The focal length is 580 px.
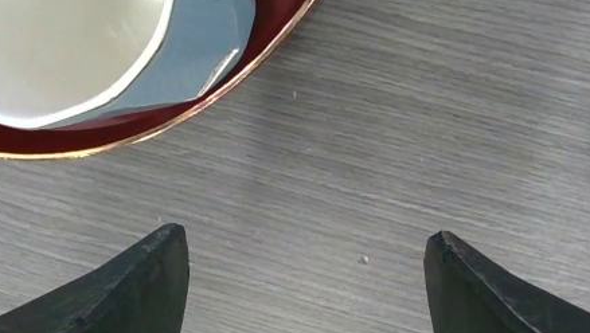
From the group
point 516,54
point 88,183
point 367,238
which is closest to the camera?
point 516,54

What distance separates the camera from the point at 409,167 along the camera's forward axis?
248 millimetres

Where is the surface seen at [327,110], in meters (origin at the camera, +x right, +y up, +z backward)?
(0.014, 0.024, -0.251)

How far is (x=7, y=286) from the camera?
291mm

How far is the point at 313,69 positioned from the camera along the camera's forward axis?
250mm

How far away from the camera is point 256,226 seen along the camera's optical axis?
26.4 cm

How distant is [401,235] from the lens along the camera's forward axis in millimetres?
252

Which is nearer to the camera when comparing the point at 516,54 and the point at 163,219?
the point at 516,54

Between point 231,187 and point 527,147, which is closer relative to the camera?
point 527,147

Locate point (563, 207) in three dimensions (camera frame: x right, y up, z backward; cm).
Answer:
(11.3, -1.7, -23.8)

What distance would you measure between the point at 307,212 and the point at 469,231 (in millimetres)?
71

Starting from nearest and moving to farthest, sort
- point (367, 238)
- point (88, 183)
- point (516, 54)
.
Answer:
point (516, 54), point (367, 238), point (88, 183)

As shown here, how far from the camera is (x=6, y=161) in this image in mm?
283

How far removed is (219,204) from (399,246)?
8.3 cm

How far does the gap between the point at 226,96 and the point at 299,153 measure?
0.134ft

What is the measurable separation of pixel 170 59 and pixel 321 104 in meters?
0.106

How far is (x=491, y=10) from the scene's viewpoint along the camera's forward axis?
0.766 ft

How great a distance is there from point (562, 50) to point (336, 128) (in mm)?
97

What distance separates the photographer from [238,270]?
0.268 metres

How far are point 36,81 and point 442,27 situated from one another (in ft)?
0.514

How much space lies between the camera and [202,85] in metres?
0.206

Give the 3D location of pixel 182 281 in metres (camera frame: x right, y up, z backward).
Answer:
(-0.028, -0.029, -0.148)
